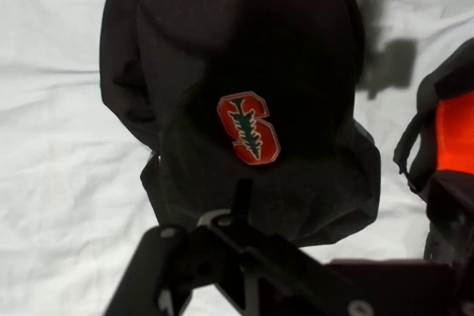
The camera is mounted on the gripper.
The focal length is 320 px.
Question: Need to know how long the red emblem seen at (242, 110) is before moving on. Use a full sentence.
Answer: A ruler laid along the red emblem seen at (242, 110) would read about 5.0 cm.

Question: Quick check: the red emblem seen at (242, 110) wider than 4.7 cm? True or false?
Answer: False.

Question: How much is the distance from the nearly all-black fabric baseball cap seen at (231, 73) to the red emblem seen at (242, 110)? Use a full sentence.
Answer: A straight line from the nearly all-black fabric baseball cap seen at (231, 73) to the red emblem seen at (242, 110) would be 2.5 cm long.

